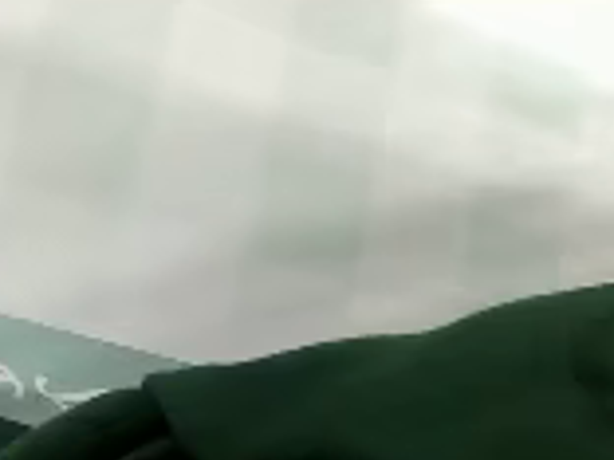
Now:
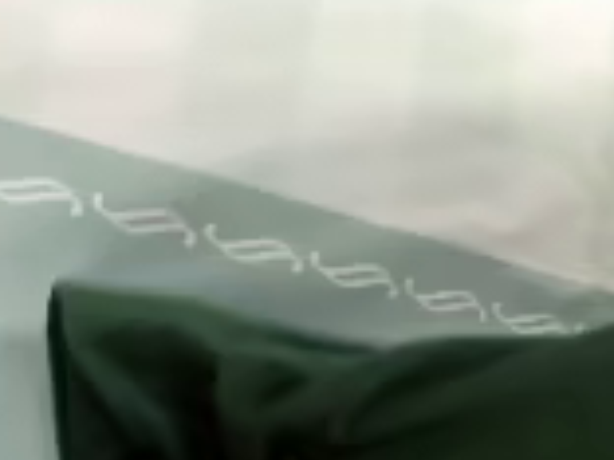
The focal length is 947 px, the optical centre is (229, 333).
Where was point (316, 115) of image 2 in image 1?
[367, 318]
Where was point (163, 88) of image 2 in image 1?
[222, 297]
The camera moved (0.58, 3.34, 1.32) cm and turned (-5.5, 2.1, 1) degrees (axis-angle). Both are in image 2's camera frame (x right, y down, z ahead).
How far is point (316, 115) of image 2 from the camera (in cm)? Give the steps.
In image 1: (367, 318)
Lens distortion: small
With the camera's turn undone = (367, 318) rotated by (5.5, -2.1, -1) degrees = (331, 225)
Parallax in y = 225 - 115 = 110 px
Pixels from centre = 225 - 333 = -108 px
Depth = (focal length × move down - pixels from centre × move ahead) / parallax = (947 × 3.34 - (-108) × 1.32) / 110 = (3162.98 - (-142.56)) / 110 = 3305.54 / 110 = 30.1 cm
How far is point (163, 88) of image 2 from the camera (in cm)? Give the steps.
In image 1: (222, 297)
Lens distortion: small
With the camera's turn undone = (222, 297) rotated by (5.5, -2.1, -1) degrees = (186, 206)
Parallax in y = 206 - 88 = 118 px
Pixels from centre = 206 - 333 = -127 px
Depth = (focal length × move down - pixels from centre × move ahead) / parallax = (947 × 3.34 - (-127) × 1.32) / 118 = (3162.98 - (-167.64)) / 118 = 3330.62 / 118 = 28.2 cm
